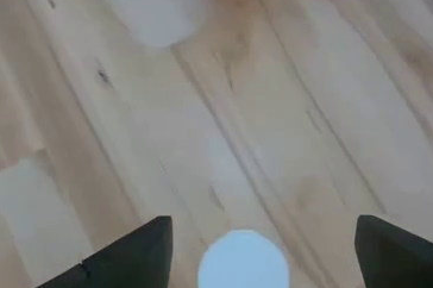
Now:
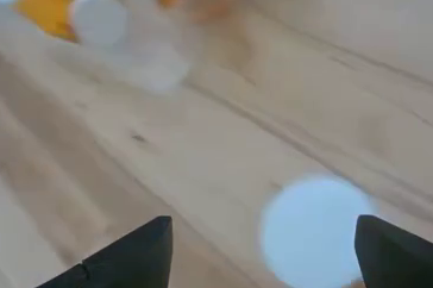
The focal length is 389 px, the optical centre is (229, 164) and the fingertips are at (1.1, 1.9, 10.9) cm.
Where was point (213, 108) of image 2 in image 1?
[188, 91]
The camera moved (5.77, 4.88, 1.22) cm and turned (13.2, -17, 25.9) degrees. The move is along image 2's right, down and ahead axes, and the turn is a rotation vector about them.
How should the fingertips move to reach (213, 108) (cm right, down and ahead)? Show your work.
Match in image 1: (188, 91)
Lens distortion: small
Corrected for the turn = (188, 91) rotated by (-13.2, 17, -25.9) degrees = (293, 178)
Shift in x = 293 − 213 = 80 px
Pixels from centre = 293 − 229 = 64 px
Depth = (focal length × move right − pixels from centre × move ahead) ÷ shift = (389 × 5.77 − 64 × 1.22) ÷ 80 = (2244.53 − 78.08) ÷ 80 = 2166.45 ÷ 80 = 27.1 cm
Right of the camera = (x − centre x) × depth ÷ focal length = (213 − 229) × 27.1 ÷ 389 = -1.1 cm
Down from the camera = (y − centre y) × depth ÷ focal length = (108 − 164) × 27.1 ÷ 389 = -3.9 cm
Offset = (right, down, depth) − fingertips = (-1.1, -3.9, 27.1) − (1.1, 1.9, 10.9) = (-2.2, -5.8, 16.2) cm
Between the fingers? no
